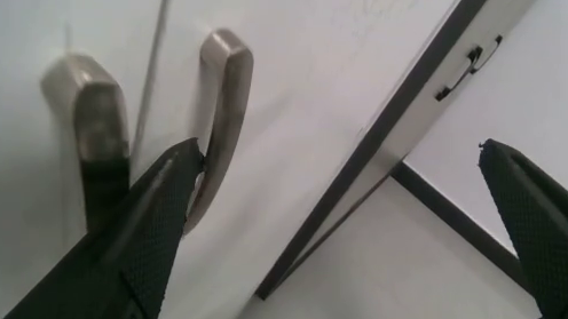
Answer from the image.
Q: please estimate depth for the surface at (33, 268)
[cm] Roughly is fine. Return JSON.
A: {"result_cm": 15}
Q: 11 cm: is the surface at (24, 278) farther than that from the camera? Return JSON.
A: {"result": true}
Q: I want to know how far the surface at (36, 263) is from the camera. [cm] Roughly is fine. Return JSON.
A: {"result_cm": 15}
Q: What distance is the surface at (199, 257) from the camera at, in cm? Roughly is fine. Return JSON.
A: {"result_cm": 29}
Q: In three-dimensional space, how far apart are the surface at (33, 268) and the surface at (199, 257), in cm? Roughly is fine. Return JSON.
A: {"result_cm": 15}
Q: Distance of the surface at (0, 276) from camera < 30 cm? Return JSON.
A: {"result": true}
